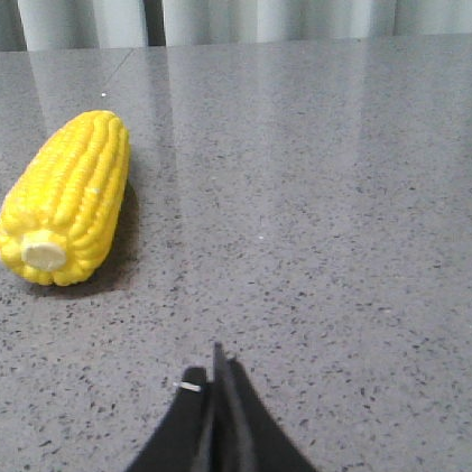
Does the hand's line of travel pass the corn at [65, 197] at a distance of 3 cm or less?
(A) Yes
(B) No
(B) No

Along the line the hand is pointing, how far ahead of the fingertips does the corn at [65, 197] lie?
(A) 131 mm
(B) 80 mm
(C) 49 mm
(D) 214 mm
(A) 131 mm

